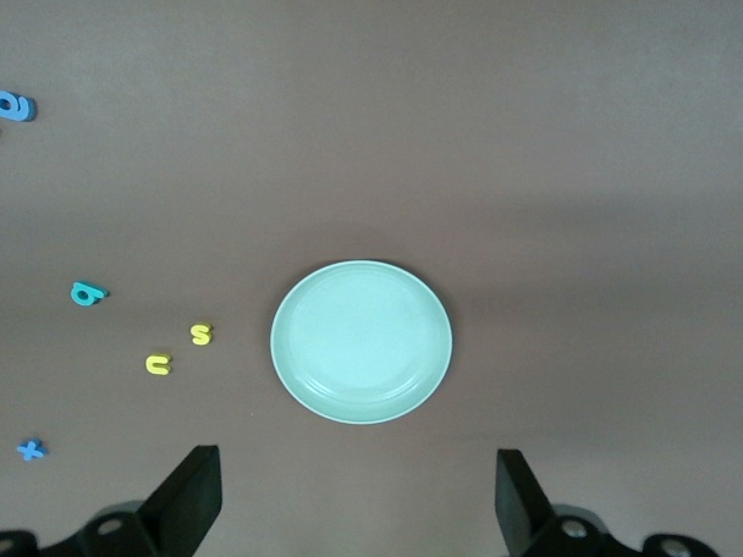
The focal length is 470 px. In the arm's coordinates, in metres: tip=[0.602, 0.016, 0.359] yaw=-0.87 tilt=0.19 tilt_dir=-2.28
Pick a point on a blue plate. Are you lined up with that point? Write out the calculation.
Blue plate: at (362, 341)
Going straight down, the gripper lands at: (369, 244)
Offset right in the image ≈ -0.011 m
Offset up in the image ≈ -0.112 m
Image right, in the arm's axes = (cos(yaw), sin(yaw)) = (cos(-0.87), sin(-0.87)) = (0.645, -0.764)
Image up, in the arm's axes = (-sin(yaw), cos(yaw)) = (0.764, 0.645)
Move = offset right * image right + offset up * image up = -0.011 * (0.645, -0.764) + (-0.112) * (0.764, 0.645) = (-0.093, -0.064) m
Target = tip + move = (0.602, 0.016) + (-0.093, -0.064) = (0.509, -0.048) m
Distance to move = sqrt((-0.093)^2 + (-0.064)^2) = 0.113 m
Lined up (within 0.02 m)? 0.113 >= 0.02, so no
